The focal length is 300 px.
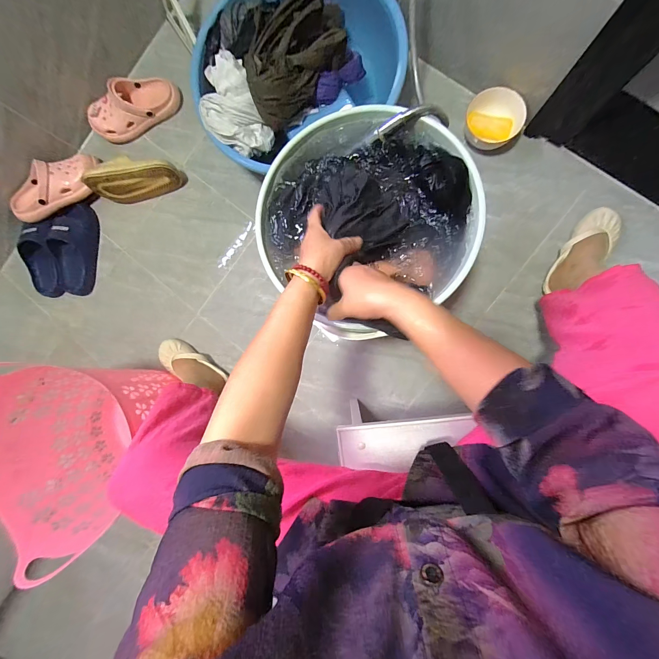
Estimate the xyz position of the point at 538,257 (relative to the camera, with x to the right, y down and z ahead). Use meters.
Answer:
(0.507, -0.174, 0.735)

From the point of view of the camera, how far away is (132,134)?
89.9 cm

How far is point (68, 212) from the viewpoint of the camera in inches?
34.86

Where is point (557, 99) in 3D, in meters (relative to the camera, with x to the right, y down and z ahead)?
(0.480, -0.484, 0.637)

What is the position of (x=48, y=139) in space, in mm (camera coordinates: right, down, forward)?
(-806, -544, 866)

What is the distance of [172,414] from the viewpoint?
1.802 feet

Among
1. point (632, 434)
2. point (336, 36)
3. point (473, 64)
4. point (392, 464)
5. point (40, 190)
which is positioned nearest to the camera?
point (632, 434)

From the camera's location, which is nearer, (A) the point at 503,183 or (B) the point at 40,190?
(A) the point at 503,183

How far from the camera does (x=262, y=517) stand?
0.765 feet

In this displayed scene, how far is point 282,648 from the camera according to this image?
0.161 m

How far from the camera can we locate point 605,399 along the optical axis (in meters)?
0.369

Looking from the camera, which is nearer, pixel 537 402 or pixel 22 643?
pixel 537 402

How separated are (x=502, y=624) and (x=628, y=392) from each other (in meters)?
0.339

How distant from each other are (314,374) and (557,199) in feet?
2.415

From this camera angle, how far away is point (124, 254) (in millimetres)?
914

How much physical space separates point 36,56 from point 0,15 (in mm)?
82

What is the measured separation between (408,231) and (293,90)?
1.411 ft

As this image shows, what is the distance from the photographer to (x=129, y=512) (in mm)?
421

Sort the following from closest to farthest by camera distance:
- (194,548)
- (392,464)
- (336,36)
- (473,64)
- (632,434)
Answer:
(194,548) < (632,434) < (392,464) < (336,36) < (473,64)

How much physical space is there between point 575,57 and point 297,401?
0.902 m

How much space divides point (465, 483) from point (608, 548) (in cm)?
18.6

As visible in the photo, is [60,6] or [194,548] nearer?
[194,548]

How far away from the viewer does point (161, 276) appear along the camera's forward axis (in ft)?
2.968
